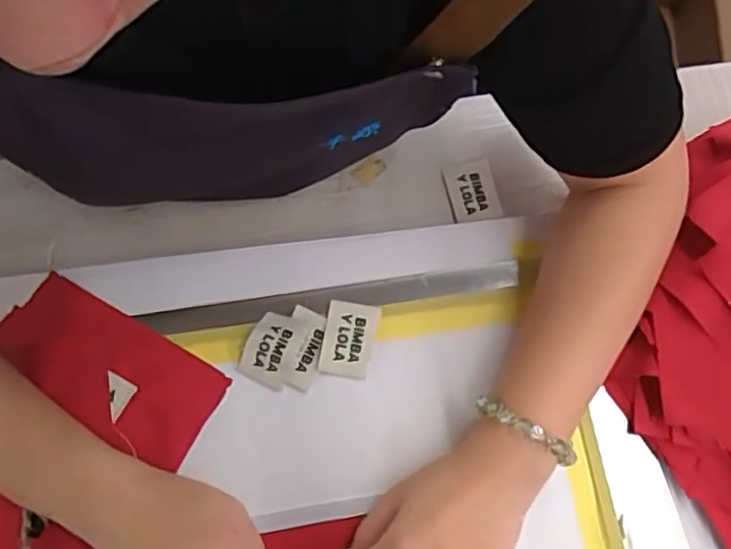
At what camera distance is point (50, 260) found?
46.9 cm

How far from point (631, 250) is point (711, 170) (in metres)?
0.096

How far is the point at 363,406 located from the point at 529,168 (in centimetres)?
22.7

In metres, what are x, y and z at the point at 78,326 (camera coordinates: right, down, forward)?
(-0.192, 0.035, 0.423)

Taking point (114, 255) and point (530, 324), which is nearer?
point (530, 324)

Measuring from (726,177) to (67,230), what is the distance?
18.24 inches

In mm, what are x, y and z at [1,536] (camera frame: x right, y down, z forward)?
(-230, 165, 399)

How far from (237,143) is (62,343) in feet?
0.627

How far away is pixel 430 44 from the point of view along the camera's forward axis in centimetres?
31.4

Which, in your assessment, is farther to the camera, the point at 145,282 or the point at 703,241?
the point at 145,282

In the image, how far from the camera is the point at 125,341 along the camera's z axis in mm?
422

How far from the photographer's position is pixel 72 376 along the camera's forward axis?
0.413m

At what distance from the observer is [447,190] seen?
0.486 meters

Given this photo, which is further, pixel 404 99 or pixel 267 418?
pixel 267 418

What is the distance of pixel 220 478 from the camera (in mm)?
407

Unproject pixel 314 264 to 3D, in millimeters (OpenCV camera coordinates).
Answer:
(-42, -8, 523)

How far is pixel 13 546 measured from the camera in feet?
1.308

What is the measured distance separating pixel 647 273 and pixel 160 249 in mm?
338

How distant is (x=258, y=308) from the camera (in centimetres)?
43.6

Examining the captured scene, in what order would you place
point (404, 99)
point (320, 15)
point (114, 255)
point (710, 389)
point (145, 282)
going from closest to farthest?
point (320, 15) → point (404, 99) → point (710, 389) → point (114, 255) → point (145, 282)

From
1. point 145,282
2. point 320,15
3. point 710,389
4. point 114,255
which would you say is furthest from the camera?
point 145,282

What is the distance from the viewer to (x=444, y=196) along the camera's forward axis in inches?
19.09

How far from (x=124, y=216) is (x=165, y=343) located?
11.4 centimetres
